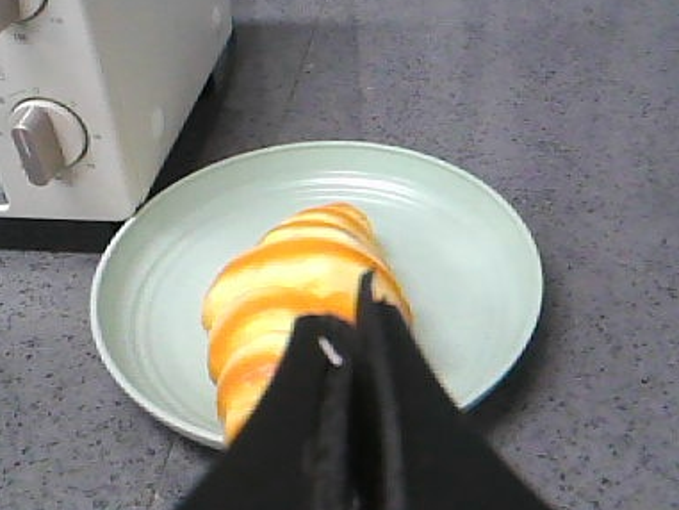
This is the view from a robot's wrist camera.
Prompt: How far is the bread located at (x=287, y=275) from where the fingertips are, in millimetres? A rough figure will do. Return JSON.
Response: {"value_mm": 215}

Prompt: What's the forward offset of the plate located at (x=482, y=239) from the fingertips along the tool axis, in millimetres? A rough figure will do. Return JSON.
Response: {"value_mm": 276}

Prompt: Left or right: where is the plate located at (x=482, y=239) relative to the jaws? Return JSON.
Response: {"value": "right"}

